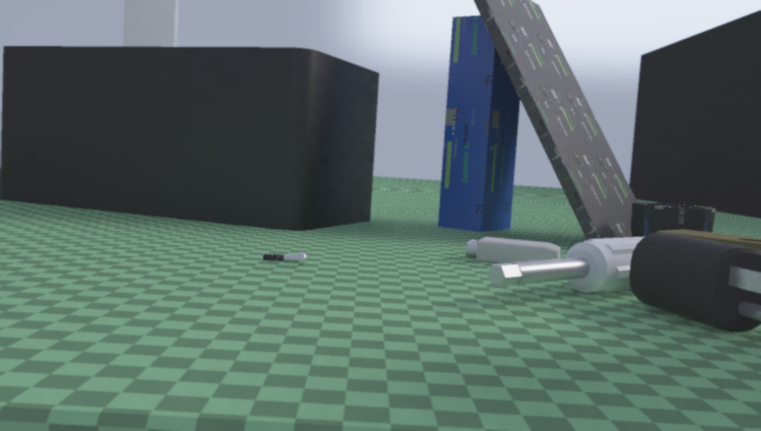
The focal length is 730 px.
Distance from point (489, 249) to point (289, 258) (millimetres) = 111
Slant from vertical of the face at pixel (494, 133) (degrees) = 0
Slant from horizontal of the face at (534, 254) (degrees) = 88
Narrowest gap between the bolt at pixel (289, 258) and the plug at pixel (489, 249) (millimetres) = 96
